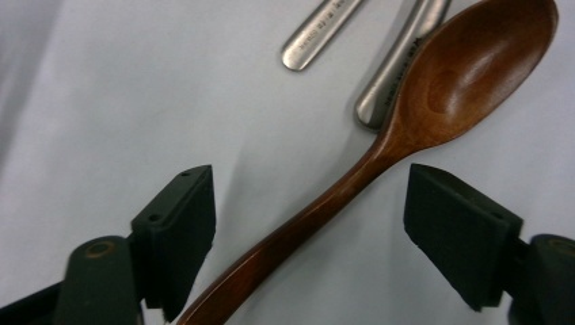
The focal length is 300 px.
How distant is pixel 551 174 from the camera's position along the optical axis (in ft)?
0.405

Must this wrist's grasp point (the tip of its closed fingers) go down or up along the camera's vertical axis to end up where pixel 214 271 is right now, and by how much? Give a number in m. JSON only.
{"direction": "down", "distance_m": 0.038}

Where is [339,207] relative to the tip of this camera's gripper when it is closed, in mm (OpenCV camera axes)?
(11, 10, 2)

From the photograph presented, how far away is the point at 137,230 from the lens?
0.063 m

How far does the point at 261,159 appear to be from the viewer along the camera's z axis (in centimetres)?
12.2

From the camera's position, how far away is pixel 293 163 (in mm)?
122

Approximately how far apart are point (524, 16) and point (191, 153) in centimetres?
13.3

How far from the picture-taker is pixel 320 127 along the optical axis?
0.401ft

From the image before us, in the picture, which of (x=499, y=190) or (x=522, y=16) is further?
(x=499, y=190)

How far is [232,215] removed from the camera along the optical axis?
0.123 meters

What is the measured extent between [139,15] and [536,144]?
17.4 cm

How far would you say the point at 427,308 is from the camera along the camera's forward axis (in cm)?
12.5

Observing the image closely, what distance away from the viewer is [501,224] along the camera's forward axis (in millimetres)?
62

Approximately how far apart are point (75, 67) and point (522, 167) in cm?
19.2

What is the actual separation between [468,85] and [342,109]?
0.156 ft

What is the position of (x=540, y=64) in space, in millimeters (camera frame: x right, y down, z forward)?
(106, -41, 122)

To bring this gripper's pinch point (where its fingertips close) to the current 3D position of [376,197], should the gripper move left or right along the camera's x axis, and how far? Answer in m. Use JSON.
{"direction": "right", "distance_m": 0.028}

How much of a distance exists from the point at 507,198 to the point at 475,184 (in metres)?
0.015

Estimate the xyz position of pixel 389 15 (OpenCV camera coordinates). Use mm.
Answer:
(42, -61, 121)

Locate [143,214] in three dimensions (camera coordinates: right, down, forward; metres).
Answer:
(-0.033, 0.012, 0.066)

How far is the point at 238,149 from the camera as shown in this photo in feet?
0.401

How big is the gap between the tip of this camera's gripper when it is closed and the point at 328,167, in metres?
0.013

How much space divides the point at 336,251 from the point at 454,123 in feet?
0.226
